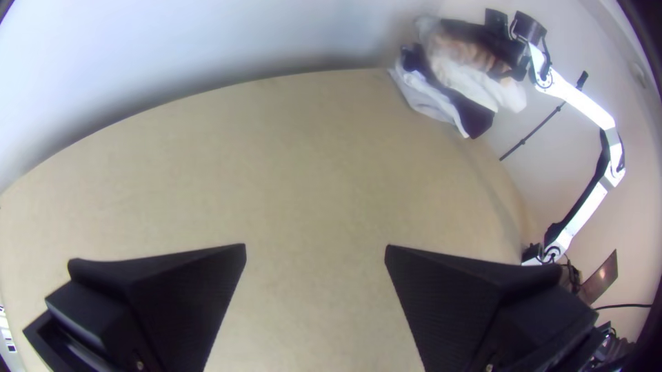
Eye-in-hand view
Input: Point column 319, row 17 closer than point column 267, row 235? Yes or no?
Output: No
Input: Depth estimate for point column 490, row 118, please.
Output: 48.2 cm
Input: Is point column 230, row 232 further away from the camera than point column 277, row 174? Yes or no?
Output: No
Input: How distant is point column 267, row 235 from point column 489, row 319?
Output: 24.6 cm
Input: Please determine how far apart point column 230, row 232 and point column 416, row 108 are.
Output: 49.0 cm
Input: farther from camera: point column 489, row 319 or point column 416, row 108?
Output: Point column 416, row 108
